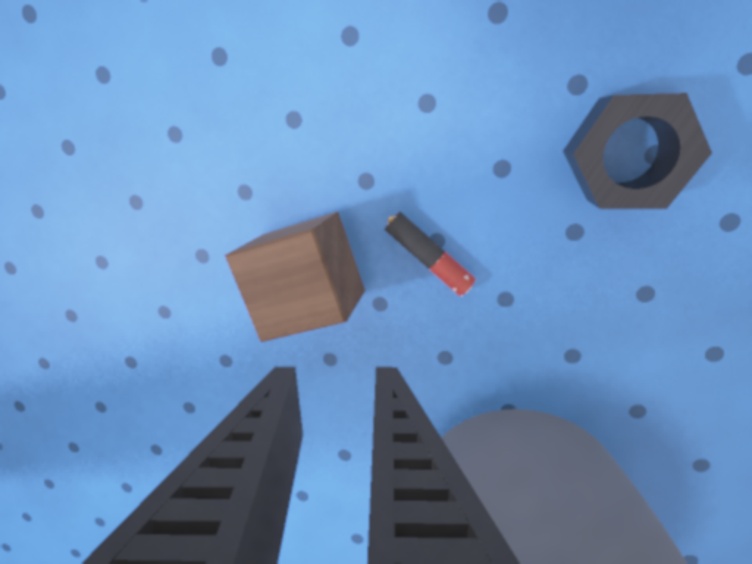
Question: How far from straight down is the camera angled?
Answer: about 21°

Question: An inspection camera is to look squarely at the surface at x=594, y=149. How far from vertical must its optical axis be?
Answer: about 0°

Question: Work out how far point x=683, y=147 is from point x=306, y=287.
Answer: about 14.1 cm

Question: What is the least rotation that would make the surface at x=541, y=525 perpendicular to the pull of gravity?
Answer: about 87°

